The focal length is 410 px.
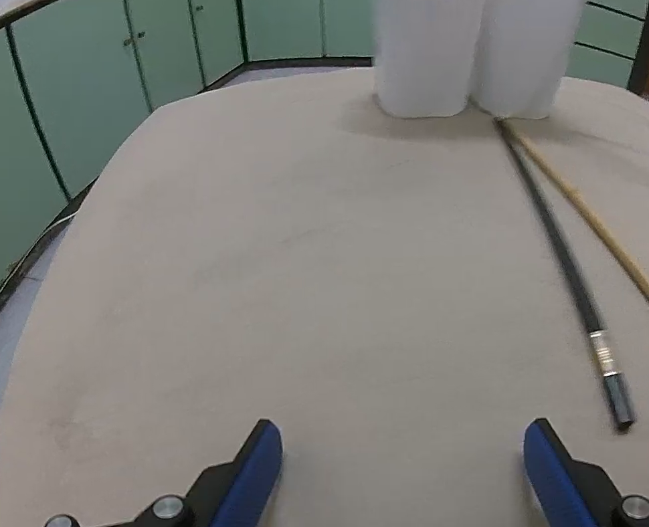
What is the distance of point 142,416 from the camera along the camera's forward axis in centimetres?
13.5

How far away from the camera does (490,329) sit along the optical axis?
0.144m

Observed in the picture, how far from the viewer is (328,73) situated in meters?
0.380

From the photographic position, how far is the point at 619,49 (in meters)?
1.421

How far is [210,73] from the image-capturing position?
1889 mm

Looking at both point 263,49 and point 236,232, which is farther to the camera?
point 263,49

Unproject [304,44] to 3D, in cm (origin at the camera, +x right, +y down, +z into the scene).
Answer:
(-15.8, -120.1, 203.2)

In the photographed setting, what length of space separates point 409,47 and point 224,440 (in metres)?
0.248

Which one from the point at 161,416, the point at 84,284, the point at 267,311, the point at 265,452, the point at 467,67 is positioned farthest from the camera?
the point at 467,67

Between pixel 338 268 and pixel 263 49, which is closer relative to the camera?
pixel 338 268

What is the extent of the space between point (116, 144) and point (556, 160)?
5.104 ft

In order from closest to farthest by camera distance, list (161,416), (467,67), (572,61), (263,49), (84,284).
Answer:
(161,416)
(84,284)
(467,67)
(572,61)
(263,49)

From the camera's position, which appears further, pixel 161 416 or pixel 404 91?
pixel 404 91

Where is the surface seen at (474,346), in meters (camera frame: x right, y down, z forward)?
(0.054, 0.029, 0.139)

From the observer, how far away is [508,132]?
260 mm

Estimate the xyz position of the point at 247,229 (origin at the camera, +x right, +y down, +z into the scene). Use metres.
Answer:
(-0.039, -0.018, 0.205)

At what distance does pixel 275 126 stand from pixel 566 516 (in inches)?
11.40

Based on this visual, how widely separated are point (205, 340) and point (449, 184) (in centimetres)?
14.8

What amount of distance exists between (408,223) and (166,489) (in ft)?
0.501

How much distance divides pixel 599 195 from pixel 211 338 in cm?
22.1

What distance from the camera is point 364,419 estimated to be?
12.5cm

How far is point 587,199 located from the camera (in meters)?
0.199

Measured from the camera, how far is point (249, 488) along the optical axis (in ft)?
0.288
